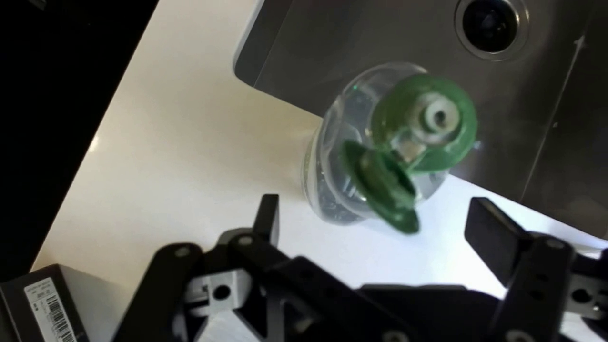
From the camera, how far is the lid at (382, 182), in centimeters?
7.8

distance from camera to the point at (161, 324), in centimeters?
8.0

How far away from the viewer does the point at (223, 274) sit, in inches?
4.4

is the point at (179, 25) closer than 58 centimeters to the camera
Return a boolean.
True

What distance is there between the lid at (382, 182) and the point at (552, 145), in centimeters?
54.9

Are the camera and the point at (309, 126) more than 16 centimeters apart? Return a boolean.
True

